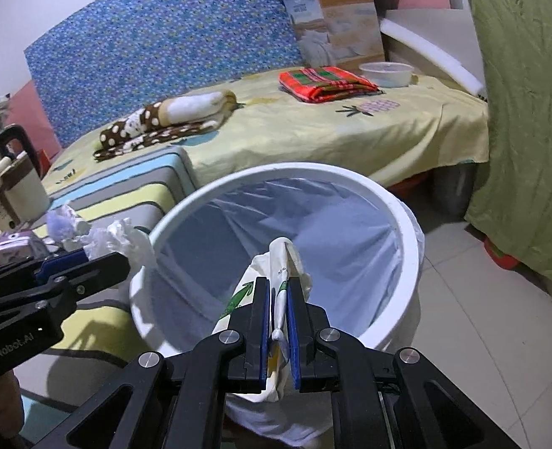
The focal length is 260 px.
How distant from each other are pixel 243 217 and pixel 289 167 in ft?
0.27

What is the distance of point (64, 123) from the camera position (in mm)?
1146

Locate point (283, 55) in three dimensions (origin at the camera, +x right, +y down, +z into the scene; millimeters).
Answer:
(49, -962, 1248)

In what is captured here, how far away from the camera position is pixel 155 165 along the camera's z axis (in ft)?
1.31

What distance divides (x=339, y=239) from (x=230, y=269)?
0.478ft

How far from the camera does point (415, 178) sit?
86.9 centimetres

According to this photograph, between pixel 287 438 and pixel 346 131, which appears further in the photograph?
pixel 346 131

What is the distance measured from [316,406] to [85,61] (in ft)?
5.80

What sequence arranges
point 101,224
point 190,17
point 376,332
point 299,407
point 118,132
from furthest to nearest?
point 190,17, point 118,132, point 101,224, point 299,407, point 376,332

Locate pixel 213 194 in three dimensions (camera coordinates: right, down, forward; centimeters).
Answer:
(-7.2, -3.5, 28.9)

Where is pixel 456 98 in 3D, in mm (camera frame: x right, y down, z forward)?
(569, -392, 596)

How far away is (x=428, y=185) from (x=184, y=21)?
1468 mm

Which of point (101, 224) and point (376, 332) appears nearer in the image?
point (376, 332)

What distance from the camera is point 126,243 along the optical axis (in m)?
0.14

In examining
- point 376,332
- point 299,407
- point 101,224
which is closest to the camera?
point 376,332

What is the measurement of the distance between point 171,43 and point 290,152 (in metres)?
1.14

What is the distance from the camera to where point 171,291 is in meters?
0.23

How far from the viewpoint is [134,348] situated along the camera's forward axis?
18.3 centimetres

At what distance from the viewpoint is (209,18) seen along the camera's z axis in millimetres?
1036

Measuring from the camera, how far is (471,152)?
582 millimetres

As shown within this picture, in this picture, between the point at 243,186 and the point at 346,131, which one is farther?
the point at 346,131

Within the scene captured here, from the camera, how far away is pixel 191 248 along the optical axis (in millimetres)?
281

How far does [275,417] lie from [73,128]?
1807 millimetres
